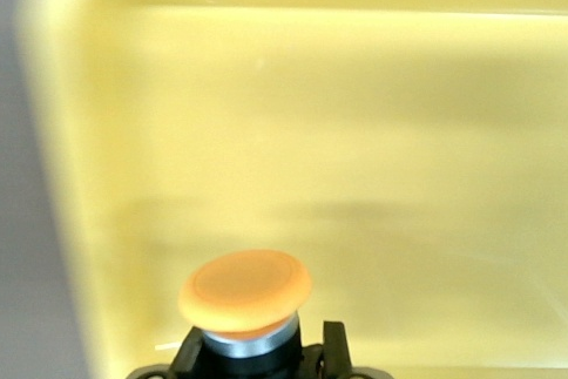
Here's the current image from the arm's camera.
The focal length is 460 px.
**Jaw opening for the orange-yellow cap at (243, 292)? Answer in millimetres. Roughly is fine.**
40 millimetres wide.

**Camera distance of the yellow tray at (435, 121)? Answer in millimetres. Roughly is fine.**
208 millimetres from the camera.

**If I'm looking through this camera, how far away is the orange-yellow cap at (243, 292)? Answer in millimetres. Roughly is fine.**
I'd estimate 143 millimetres.

